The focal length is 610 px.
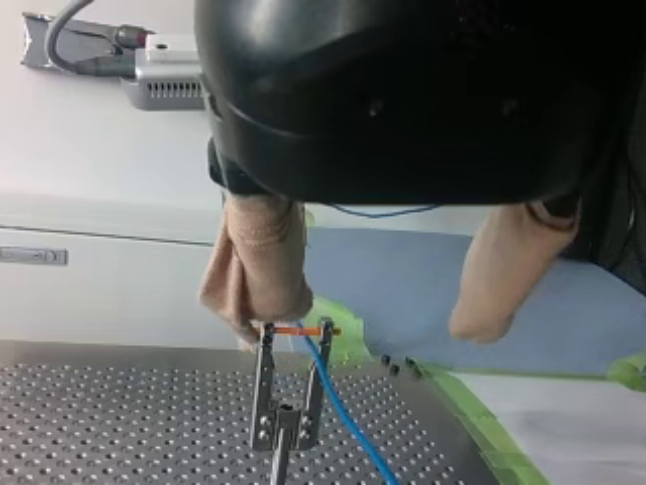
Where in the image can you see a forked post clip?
(285, 403)

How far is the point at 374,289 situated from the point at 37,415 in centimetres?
56.0

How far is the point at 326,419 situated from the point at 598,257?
855 mm

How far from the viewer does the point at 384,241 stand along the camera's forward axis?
3.787ft

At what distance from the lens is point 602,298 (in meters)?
1.036

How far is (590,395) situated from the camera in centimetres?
71.8

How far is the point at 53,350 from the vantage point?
0.630 metres

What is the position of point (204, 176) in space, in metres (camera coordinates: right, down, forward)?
(-0.256, -0.142, 1.351)

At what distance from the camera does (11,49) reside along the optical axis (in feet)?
4.073

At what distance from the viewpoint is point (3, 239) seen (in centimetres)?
105.6

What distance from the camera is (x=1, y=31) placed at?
1232 millimetres

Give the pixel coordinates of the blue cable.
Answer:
[348, 423]

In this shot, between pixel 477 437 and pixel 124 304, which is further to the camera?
pixel 124 304

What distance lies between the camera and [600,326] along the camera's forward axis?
0.935 metres

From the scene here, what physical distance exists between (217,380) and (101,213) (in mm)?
714

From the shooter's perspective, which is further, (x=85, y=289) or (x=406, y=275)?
(x=85, y=289)

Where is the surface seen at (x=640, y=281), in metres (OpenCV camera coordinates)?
(0.573, 0.071, 1.083)

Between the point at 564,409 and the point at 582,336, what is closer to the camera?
the point at 564,409

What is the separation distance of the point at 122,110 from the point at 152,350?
2.557 feet

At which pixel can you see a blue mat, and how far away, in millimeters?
(542, 312), 962 millimeters
